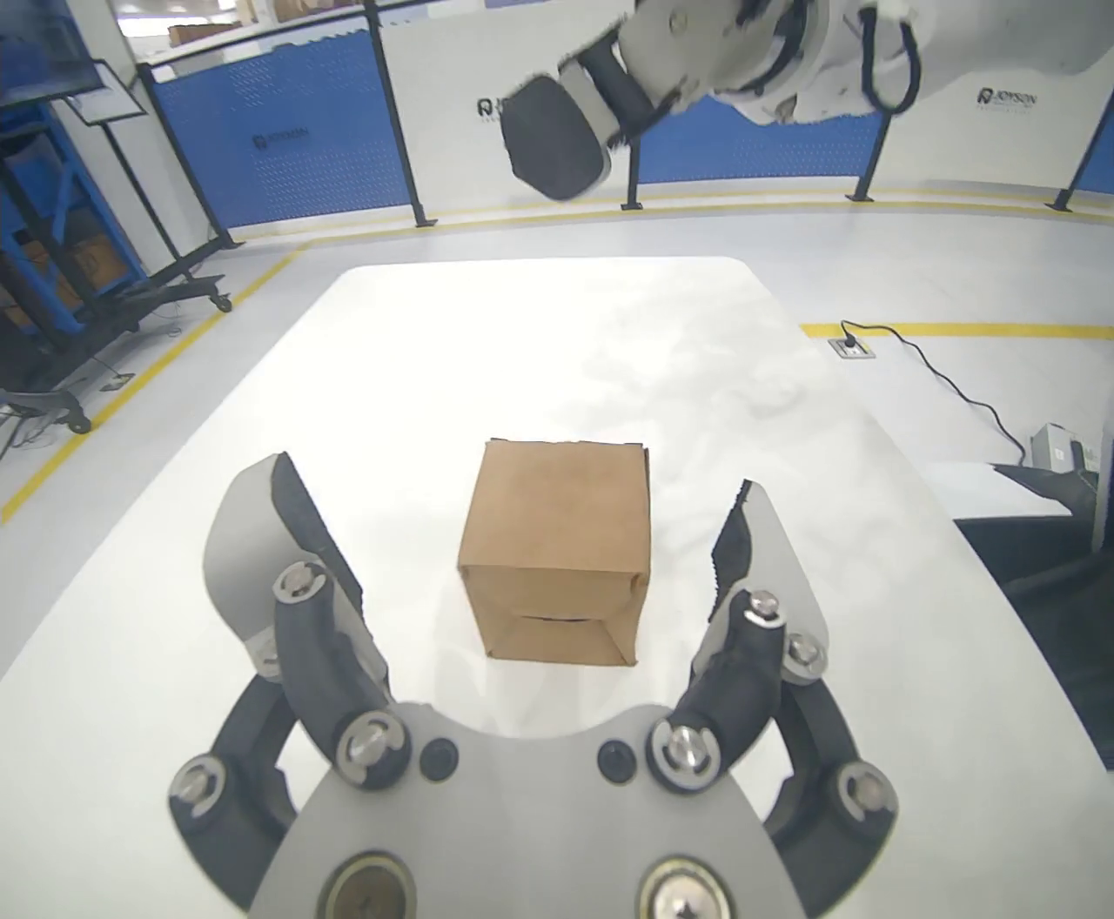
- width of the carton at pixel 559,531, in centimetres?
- Best guess: 7.4 centimetres.
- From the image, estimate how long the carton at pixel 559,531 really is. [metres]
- It's 0.111 metres long.
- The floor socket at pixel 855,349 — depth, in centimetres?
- Roughly 143.9 centimetres.
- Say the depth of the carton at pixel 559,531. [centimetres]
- Close to 16.9 centimetres.
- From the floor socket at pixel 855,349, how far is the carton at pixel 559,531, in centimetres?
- roughly 176.8 centimetres
